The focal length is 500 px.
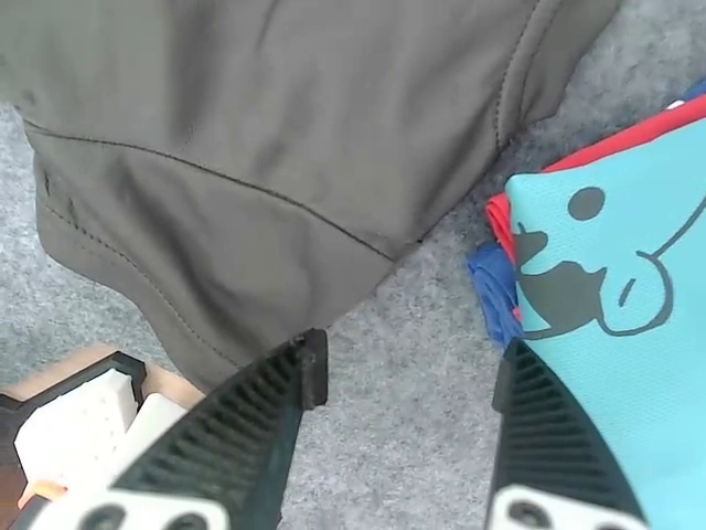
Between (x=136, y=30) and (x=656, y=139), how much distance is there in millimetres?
174

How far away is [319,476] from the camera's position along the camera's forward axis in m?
0.26

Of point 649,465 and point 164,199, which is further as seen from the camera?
point 164,199

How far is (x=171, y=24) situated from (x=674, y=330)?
194 millimetres

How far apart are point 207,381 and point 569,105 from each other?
19.3 cm

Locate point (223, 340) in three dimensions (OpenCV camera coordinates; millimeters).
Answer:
(-57, 36, 226)

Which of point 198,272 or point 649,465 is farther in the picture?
point 198,272

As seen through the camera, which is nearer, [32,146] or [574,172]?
[574,172]

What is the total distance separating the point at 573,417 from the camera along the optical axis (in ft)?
0.32

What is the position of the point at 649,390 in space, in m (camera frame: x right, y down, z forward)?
(0.094, 0.040, 0.157)

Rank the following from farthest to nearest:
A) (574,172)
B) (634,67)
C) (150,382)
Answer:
(150,382), (634,67), (574,172)

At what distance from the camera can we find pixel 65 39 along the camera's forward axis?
176mm

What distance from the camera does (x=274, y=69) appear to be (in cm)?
18.1

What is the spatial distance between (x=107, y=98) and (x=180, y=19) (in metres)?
0.04

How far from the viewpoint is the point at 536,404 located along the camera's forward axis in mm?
104

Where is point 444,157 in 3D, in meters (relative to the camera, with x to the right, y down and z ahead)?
(0.037, -0.041, 0.195)

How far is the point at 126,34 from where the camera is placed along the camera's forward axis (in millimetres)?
177

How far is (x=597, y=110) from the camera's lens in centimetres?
18.8

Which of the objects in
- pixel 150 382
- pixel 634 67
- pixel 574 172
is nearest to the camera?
pixel 574 172

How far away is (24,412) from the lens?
0.24m

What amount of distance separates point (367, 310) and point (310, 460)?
91mm

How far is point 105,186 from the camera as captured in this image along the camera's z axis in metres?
0.20

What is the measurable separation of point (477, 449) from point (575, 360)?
115 millimetres
